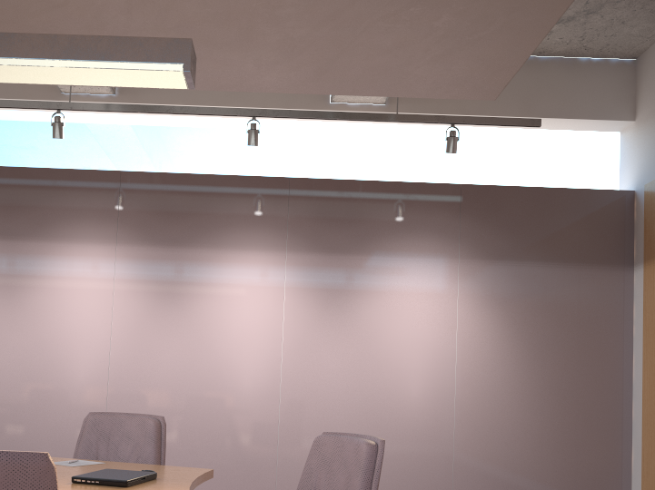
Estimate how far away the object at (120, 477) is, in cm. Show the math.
Endpoints: (72, 476), (155, 478)
Real size ~ 32.9 cm
Apparent size = sqrt((155 - 72)**2 + (478 - 476)**2) = 83 px
Focal length ~ 810 px
Distance from the camera = focal length * real size / apparent size = 810 * 32.9 / 83 = 321.1 cm
